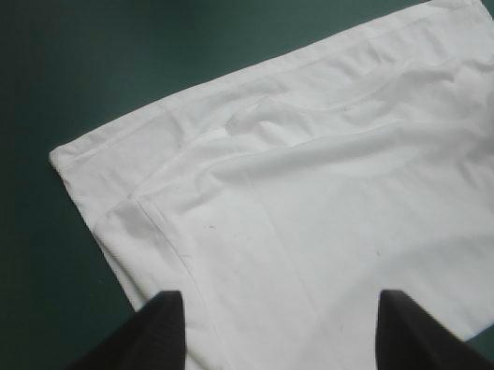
the white cloth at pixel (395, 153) separation from fingertips (millimetres) = 382
